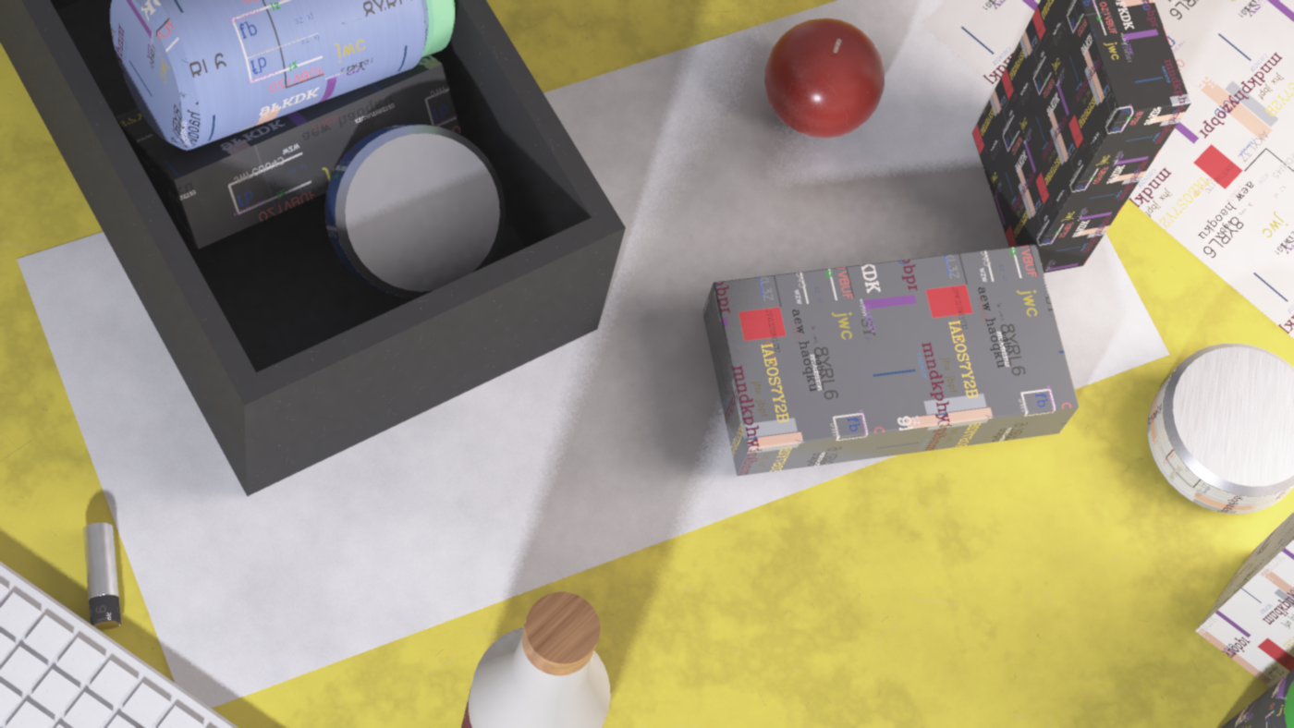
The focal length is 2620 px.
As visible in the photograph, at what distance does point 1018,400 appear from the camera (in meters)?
1.324

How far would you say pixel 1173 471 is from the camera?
134.5 centimetres

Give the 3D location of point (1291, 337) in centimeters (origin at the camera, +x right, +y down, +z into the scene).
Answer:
(34.5, -1.4, 140.3)

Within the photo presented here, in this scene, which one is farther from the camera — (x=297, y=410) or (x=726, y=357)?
(x=726, y=357)

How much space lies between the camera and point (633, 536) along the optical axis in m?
1.310

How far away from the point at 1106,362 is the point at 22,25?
1.906 ft

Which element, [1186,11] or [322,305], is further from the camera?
[1186,11]

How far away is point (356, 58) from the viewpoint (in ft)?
4.093

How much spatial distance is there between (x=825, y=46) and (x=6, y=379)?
451 mm

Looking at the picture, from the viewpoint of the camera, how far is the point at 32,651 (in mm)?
1234

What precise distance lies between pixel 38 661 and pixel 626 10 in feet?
1.557

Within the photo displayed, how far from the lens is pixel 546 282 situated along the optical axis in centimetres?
125.0

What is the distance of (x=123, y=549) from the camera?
1.274 metres

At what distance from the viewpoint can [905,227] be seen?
4.587ft

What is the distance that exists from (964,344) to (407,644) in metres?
0.320

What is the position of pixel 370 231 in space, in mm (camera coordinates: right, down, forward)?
(-134, -64, 1269)

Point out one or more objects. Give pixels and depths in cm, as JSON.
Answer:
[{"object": "can", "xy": [1226, 429], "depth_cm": 133.7}, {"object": "battery", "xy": [102, 576], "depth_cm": 125.2}]

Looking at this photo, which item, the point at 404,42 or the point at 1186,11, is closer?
the point at 404,42
